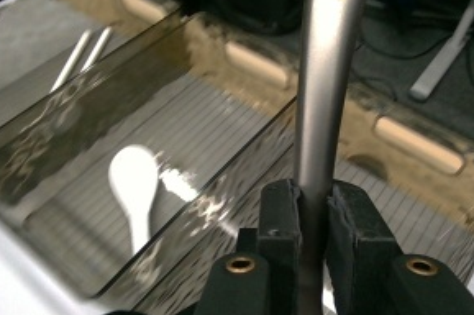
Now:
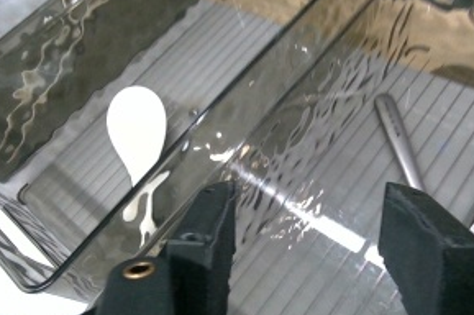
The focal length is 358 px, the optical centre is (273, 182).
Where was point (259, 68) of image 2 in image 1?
[240, 157]
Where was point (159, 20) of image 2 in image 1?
[153, 90]
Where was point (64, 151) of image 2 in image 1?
[65, 188]
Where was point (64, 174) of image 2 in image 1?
[66, 208]
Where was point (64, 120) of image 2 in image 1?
[65, 162]
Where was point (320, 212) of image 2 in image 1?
hidden
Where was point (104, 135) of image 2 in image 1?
[102, 179]
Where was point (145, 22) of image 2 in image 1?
[143, 91]
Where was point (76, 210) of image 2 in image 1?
[78, 238]
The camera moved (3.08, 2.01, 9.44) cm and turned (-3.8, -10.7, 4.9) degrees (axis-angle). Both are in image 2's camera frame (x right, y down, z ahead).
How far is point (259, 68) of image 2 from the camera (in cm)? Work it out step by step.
Same point in image 1: (240, 157)
Lens distortion: small
Corrected for the turn = (240, 157) rotated by (3.8, 10.7, -4.9) degrees = (304, 133)
Shift in y = 133 - 68 = 65 px
Pixels from centre = 133 - 182 = -49 px
Depth = (focal length * move down - pixels from centre * move ahead) / shift = (358 * 2.01 - (-49) * 9.44) / 65 = (719.58 - (-462.56)) / 65 = 1182.14 / 65 = 18.2 cm
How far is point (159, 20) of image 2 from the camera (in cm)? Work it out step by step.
Same point in image 1: (153, 90)
Lens distortion: small
Corrected for the turn = (153, 90) rotated by (3.8, 10.7, -4.9) degrees = (214, 77)
Shift in y = 77 - 20 = 57 px
Pixels from centre = 77 - 182 = -105 px
Depth = (focal length * move down - pixels from centre * move ahead) / shift = (358 * 2.01 - (-105) * 9.44) / 57 = (719.58 - (-991.2)) / 57 = 1710.78 / 57 = 30.0 cm
